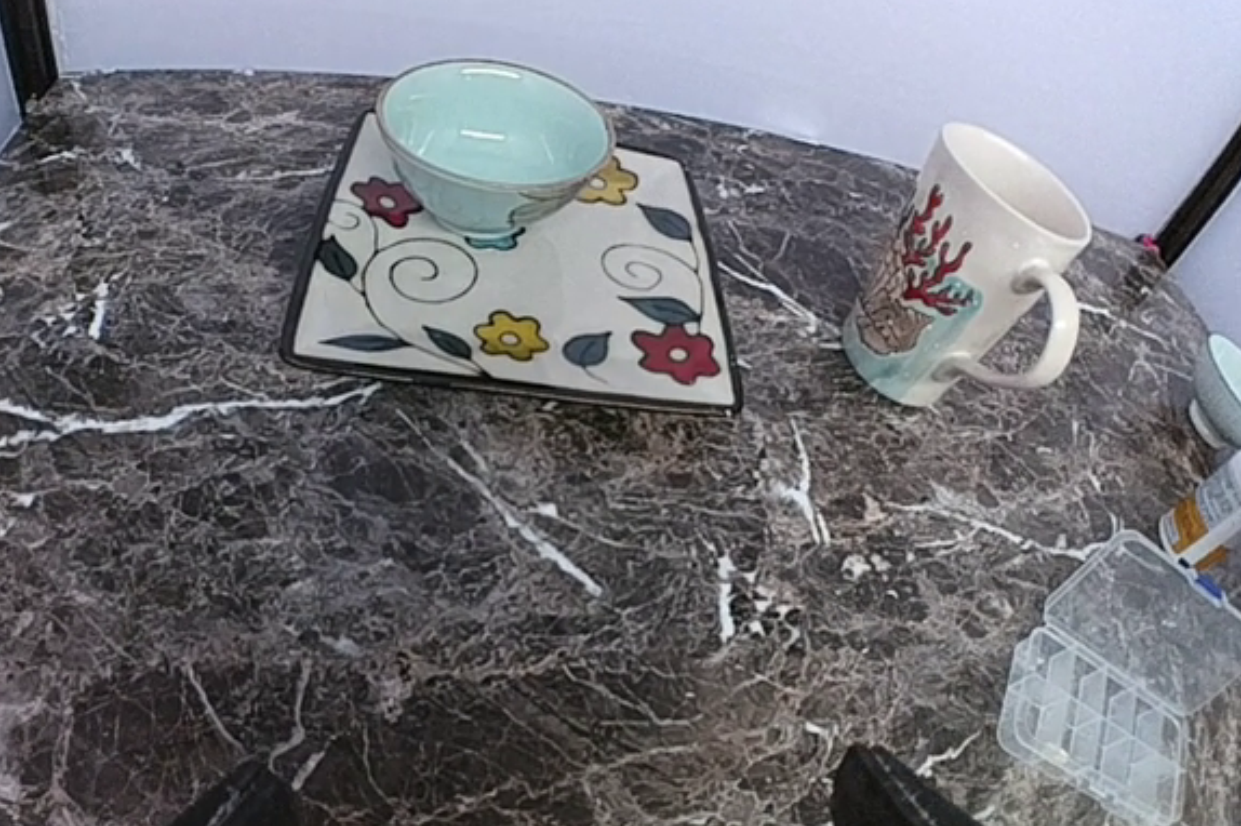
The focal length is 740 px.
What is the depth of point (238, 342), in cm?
32.3
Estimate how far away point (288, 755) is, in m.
0.222
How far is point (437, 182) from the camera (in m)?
0.318
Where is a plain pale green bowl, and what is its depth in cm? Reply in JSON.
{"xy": [494, 141], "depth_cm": 38.4}
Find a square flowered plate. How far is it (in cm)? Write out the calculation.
Position in the image: (591, 308)
Endpoints: (311, 237), (719, 291)
Apparent size = sqrt((719 - 311)^2 + (291 - 237)^2) = 412 px
True size ≈ 21.0 cm
Distance = focal length * true size / apparent size = 740 * 21.0 / 412 = 37.7 cm
